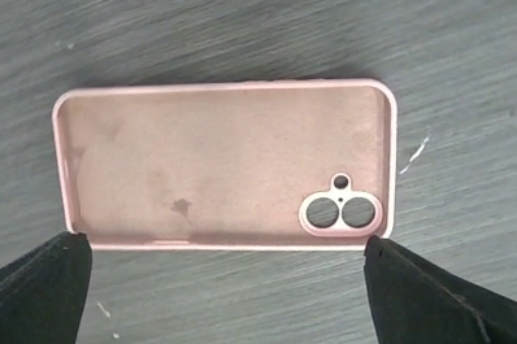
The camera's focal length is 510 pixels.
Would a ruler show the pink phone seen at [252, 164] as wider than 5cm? Yes.
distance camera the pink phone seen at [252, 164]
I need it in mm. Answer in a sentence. From where the picture was taken, the pink phone seen at [252, 164] is about 250mm away.
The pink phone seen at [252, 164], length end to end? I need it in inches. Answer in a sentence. The length of the pink phone seen at [252, 164] is about 6.5in.
